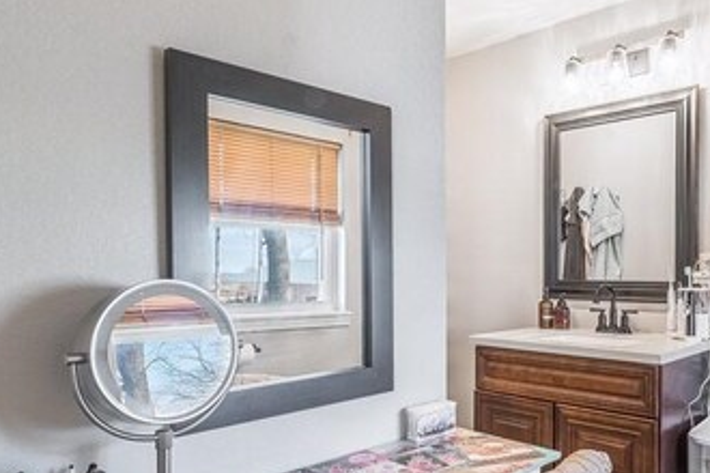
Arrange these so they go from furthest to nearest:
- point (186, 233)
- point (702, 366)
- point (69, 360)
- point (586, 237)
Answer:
point (586, 237) → point (702, 366) → point (186, 233) → point (69, 360)

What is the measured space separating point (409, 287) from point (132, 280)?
2.29 feet

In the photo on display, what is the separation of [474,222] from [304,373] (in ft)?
6.25

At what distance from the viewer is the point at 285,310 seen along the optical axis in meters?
1.35

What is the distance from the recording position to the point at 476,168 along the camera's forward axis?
9.93ft

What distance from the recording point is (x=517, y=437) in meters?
2.14

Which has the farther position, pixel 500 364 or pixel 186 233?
pixel 500 364

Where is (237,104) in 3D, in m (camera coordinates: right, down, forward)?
(-0.23, -0.28, 1.29)

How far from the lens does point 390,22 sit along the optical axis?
1573 millimetres

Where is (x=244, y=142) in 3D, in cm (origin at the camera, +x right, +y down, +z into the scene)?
(-22, -20, 131)

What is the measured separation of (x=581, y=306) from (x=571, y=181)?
1.96 feet

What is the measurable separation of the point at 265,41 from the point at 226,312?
2.03ft

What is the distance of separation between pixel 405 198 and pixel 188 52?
2.07 feet

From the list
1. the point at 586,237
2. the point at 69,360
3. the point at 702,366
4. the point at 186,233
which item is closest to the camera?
the point at 69,360

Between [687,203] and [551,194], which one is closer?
[687,203]

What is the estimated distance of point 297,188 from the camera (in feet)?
4.55

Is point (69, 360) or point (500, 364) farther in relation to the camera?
point (500, 364)

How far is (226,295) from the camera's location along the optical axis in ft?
4.13

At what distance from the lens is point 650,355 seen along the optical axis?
1684 millimetres

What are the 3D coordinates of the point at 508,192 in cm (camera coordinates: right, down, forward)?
(83, -23, 284)

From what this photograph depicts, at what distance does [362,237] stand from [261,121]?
0.36 metres

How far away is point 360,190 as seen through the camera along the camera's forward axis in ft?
4.81

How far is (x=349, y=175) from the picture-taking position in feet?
4.78
